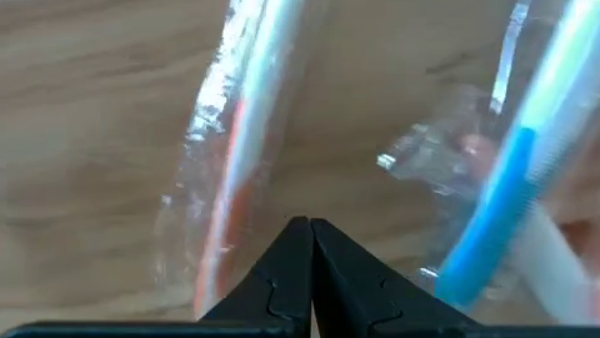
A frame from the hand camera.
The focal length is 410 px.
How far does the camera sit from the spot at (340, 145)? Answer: 4 inches
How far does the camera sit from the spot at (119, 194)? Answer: 4 inches
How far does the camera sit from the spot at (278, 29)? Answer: 4 inches
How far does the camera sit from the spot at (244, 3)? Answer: 4 inches
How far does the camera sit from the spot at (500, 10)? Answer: 4 inches
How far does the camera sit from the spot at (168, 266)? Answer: 4 inches
